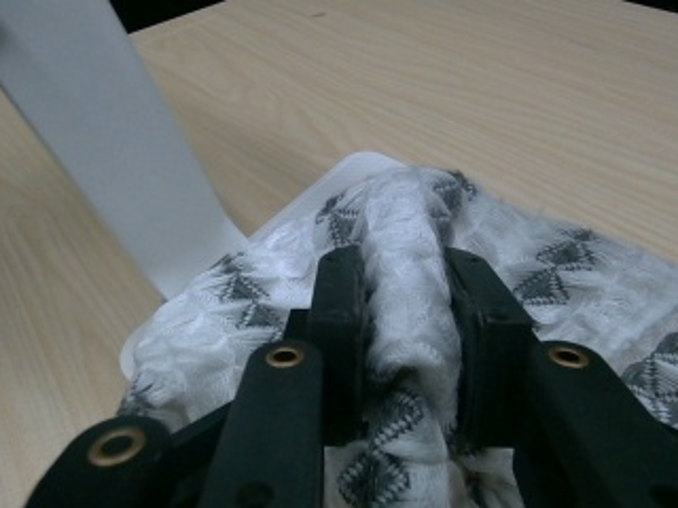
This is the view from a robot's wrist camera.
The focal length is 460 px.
Between the surface at (365, 28) and the surface at (244, 327), the one closer to the camera is the surface at (244, 327).
The distance from the surface at (388, 153) to the surface at (79, 346) is 7.8 inches.
The scene depth at the surface at (193, 409) is 4.0 inches.
The distance from the camera to the surface at (79, 346) is 8.3 inches.
